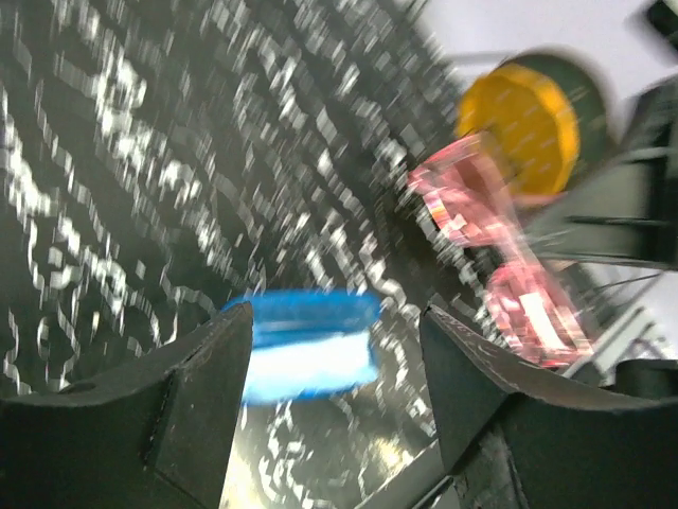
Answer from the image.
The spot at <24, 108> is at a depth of 40.1 cm.
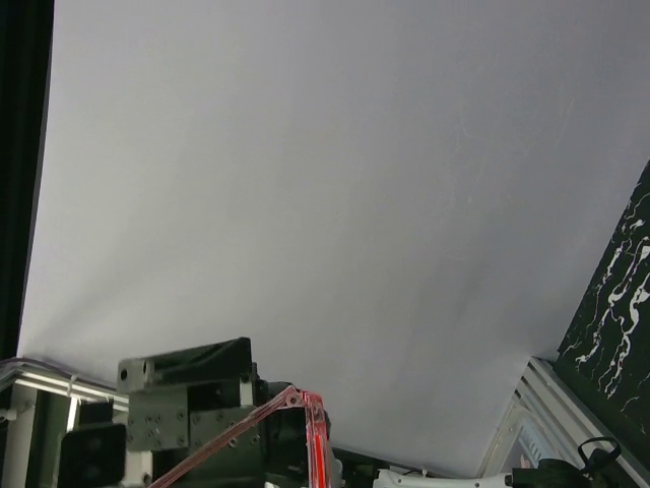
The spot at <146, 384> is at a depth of 3.3 cm.
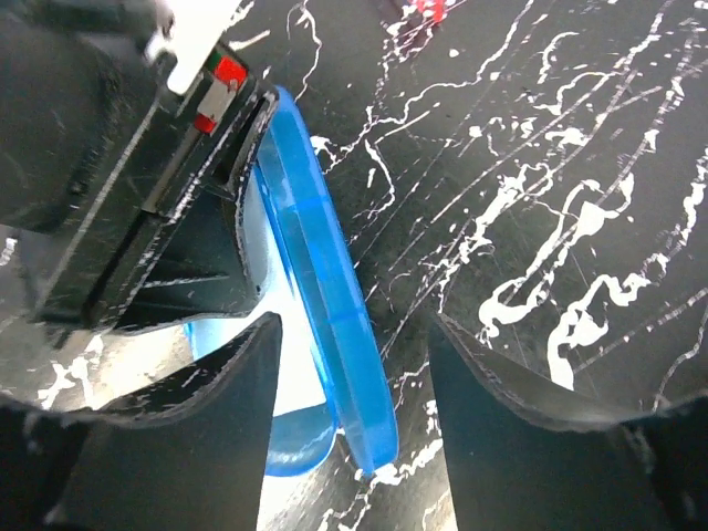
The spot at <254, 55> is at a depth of 24.2 cm.
